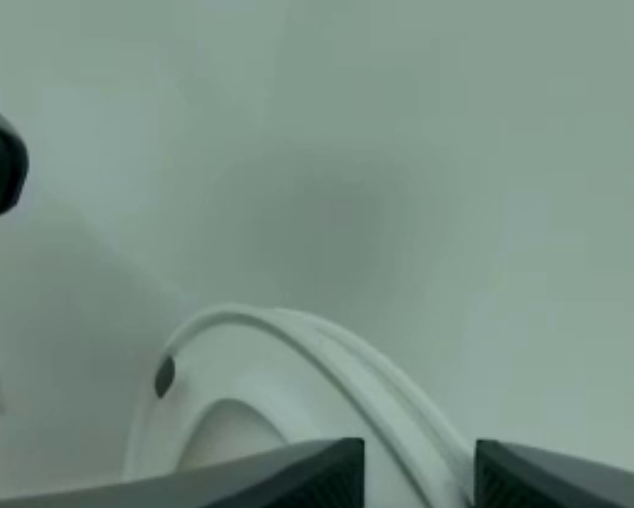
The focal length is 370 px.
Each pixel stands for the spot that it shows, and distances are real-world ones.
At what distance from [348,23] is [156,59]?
0.355 meters

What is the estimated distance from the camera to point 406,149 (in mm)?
480

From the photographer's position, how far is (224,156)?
0.781 meters

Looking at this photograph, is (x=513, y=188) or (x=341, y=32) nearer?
(x=513, y=188)

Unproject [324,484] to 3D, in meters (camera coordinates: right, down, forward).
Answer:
(-0.001, 0.059, 0.087)

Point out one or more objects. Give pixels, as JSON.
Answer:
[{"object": "white seat ring", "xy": [385, 407]}]

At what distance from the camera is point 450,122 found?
0.419 meters

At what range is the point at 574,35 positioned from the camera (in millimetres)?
282

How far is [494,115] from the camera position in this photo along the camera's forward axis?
0.367m

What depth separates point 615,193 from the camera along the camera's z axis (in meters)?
0.260

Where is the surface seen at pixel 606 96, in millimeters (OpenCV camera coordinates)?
(265, -159, 262)

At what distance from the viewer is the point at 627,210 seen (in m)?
0.251

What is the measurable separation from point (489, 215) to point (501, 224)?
19 mm

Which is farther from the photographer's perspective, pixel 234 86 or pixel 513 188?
pixel 234 86

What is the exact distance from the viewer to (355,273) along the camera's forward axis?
57.3cm

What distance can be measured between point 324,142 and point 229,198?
0.278 m

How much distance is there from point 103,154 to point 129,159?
0.162 ft

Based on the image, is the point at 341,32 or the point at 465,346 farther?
the point at 341,32
